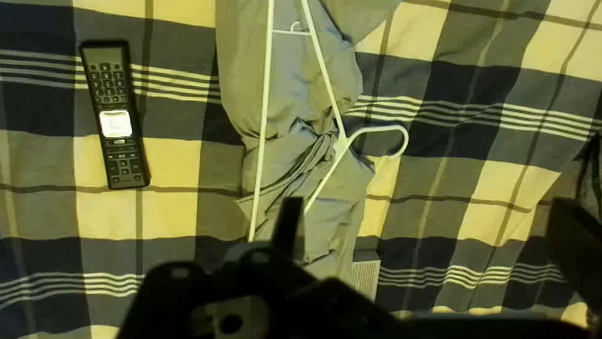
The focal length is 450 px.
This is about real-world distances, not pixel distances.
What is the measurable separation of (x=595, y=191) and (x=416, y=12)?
47.3 centimetres

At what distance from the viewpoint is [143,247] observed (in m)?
0.686

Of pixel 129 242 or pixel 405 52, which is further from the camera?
pixel 129 242

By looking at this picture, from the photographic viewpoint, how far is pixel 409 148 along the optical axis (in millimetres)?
679

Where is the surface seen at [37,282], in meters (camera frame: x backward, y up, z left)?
(-0.678, -0.161, 0.373)

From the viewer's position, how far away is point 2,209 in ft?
2.012

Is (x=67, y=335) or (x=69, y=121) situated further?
(x=67, y=335)

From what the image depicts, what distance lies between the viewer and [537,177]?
0.741 m

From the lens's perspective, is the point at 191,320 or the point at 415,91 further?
the point at 415,91

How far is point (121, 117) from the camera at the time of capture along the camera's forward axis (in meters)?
0.583

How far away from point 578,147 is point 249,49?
22.72 inches

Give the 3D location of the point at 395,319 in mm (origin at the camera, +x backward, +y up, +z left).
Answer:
(-84, -28, -18)

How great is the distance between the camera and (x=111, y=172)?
0.615 m

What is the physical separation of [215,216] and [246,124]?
17.5 cm

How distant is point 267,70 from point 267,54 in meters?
0.019

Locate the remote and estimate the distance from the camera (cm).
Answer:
[115, 115], 58.0 cm

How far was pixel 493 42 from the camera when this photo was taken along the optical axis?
628mm

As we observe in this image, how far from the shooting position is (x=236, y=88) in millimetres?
554
